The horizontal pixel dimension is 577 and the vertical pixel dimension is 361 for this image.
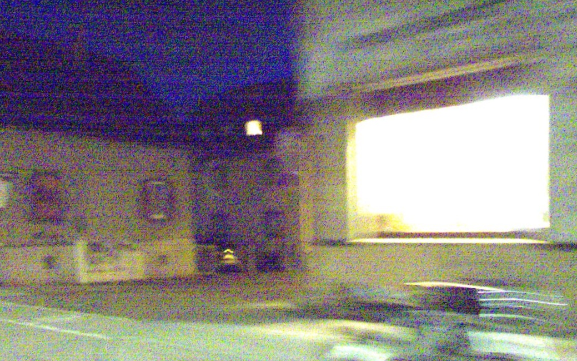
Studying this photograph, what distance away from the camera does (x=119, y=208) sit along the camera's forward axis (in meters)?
20.4

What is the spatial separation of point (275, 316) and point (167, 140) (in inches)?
554

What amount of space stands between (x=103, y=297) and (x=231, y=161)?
18.3m

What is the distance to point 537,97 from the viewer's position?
779 centimetres

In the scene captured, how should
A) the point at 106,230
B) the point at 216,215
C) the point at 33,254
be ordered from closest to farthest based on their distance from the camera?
the point at 33,254 < the point at 106,230 < the point at 216,215

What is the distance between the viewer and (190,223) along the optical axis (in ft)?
76.4

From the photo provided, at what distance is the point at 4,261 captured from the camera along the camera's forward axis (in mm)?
16454

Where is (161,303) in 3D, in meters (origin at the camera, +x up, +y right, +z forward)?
(-3.00, -3.22, 13.51)

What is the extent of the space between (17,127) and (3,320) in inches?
335

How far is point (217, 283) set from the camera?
2195cm

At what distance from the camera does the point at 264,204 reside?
104 ft

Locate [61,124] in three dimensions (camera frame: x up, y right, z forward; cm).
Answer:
(187, -778, 1849)

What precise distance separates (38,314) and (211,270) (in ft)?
44.1

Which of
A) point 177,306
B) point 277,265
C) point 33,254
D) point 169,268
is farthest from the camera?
point 277,265

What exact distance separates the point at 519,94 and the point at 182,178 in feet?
55.2

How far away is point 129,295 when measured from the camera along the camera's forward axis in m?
16.2

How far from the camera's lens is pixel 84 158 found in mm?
19298

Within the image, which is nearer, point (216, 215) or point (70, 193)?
point (70, 193)

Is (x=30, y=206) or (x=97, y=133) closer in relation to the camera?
(x=30, y=206)

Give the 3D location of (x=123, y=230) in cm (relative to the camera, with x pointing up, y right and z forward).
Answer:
(-180, -628, 2043)

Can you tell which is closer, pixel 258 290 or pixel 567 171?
pixel 567 171

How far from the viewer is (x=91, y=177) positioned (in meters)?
19.5

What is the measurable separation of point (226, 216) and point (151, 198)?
1167 centimetres
